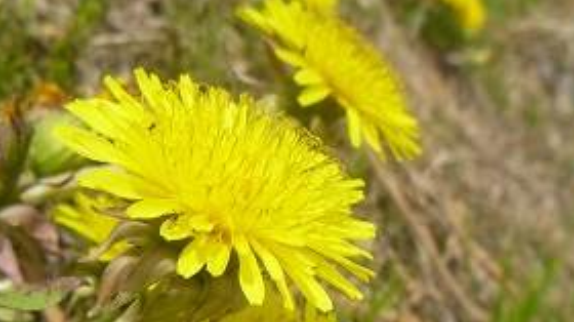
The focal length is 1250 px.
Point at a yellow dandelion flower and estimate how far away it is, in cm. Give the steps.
Location: (224, 185)
Opposite edges: (72, 103), (367, 267)
Size in the image = √((367 - 72)² + (267 - 103)²) = 338 px
Physical size ≈ 4.1 cm
Depth = focal length × physical size / size in the image = 1250 × 4.1 / 338 = 15.2 cm
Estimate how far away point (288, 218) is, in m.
0.15
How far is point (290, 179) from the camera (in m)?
0.16
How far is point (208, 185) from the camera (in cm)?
15.0
